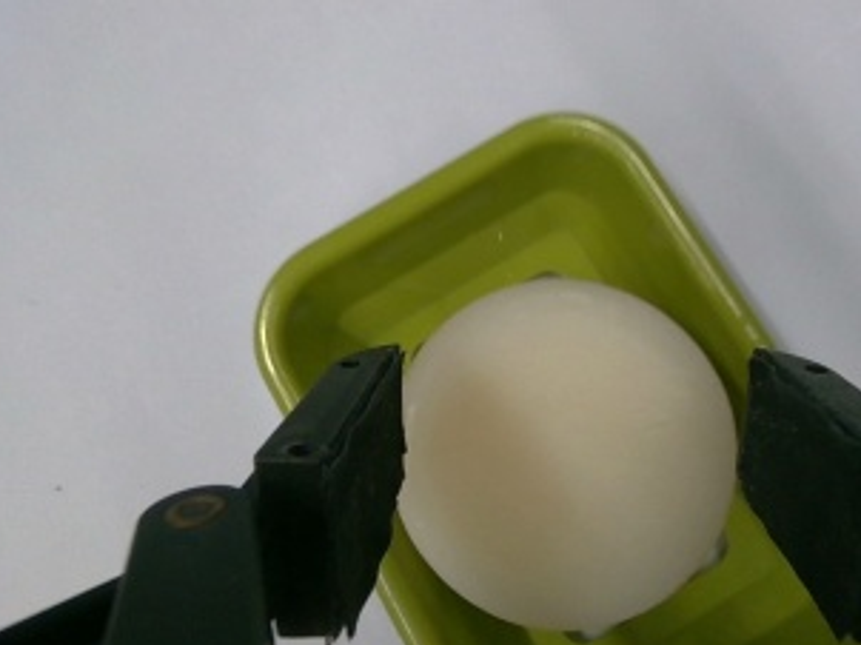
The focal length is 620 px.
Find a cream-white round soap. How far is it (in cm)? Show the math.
Position in the image: (568, 426)
Edge pixels: (560, 629), (577, 281)
Span in the image = √((577 − 560)² + (629 − 281)²) = 348 px
Physical span ≈ 6.6 cm
Distance from the camera = focal length × physical span ÷ span in the image = 620 × 6.6 ÷ 348 = 11.8 cm
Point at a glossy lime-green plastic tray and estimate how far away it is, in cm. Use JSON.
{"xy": [551, 201], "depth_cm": 14.9}
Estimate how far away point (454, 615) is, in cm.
12.6
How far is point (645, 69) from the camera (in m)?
0.17
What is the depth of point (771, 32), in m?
0.17
